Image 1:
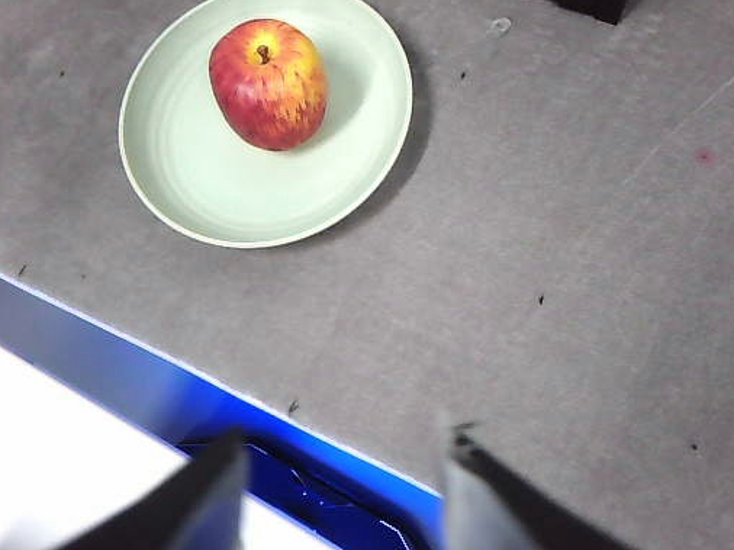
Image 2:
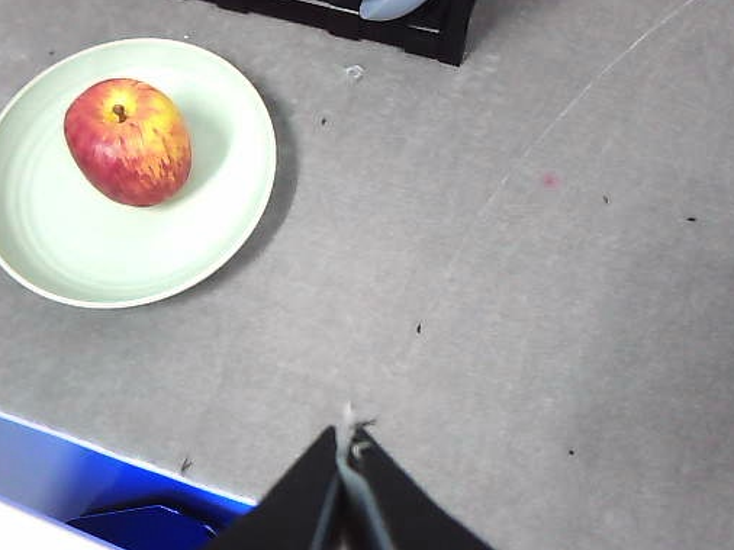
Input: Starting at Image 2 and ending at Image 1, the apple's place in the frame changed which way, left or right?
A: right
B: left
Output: A
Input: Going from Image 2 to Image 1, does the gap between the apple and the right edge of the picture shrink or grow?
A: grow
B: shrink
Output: B
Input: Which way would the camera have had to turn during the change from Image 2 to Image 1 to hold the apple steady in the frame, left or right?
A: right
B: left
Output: A
